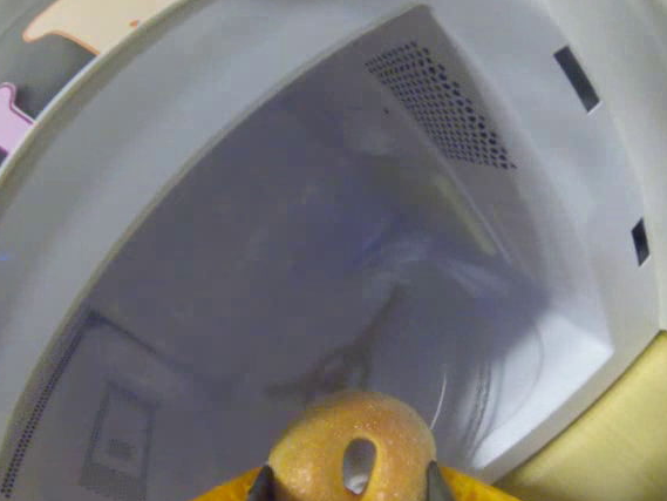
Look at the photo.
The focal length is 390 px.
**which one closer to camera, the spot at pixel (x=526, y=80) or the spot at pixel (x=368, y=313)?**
spot at pixel (x=526, y=80)

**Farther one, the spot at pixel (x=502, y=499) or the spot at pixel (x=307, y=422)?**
spot at pixel (x=307, y=422)

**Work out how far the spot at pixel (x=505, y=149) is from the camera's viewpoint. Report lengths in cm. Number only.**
11

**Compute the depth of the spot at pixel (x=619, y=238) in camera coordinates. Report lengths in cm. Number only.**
11

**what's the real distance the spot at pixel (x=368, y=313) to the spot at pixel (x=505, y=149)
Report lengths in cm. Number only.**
18

